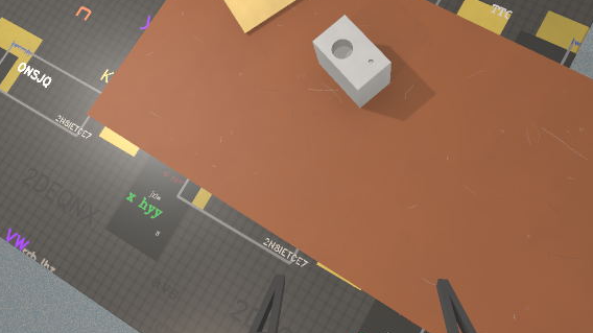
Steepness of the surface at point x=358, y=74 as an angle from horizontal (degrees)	0
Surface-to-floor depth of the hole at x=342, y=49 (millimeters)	13
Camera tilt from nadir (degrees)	17
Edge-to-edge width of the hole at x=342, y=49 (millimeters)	21
